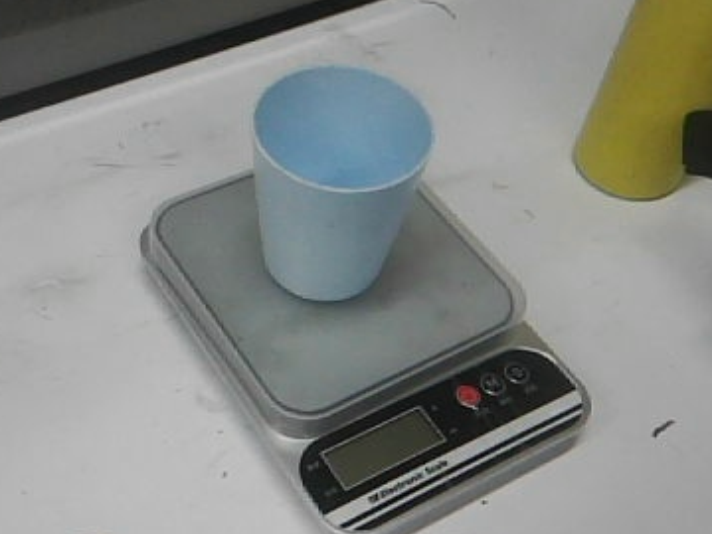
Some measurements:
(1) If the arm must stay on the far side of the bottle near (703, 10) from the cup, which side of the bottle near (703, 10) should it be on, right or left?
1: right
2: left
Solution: 1: right
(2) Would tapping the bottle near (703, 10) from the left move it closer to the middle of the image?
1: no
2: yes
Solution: 1: no
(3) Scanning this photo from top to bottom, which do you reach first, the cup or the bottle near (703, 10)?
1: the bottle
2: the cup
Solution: 1: the bottle
